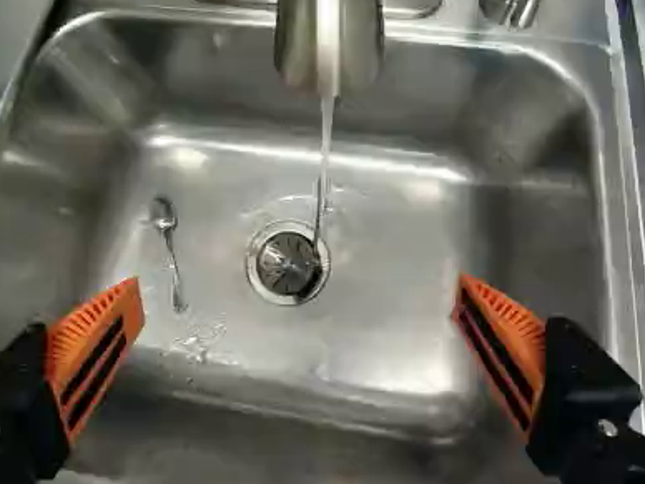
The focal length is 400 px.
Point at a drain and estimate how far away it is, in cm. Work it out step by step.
Location: (285, 270)
Endpoints: (258, 235), (316, 293)
Span in pixels = √((316 − 258)² + (293 − 235)²) = 82 px
Physical span ≈ 11.0 cm
Distance from the camera = focal length × physical span ÷ span in pixels = 400 × 11.0 ÷ 82 = 53.7 cm
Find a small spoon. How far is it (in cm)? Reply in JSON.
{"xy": [163, 212], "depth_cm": 55.5}
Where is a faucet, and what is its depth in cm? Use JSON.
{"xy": [329, 19], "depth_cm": 16.4}
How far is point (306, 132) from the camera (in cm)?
55.2
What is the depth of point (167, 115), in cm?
56.1
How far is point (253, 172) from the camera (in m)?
0.569
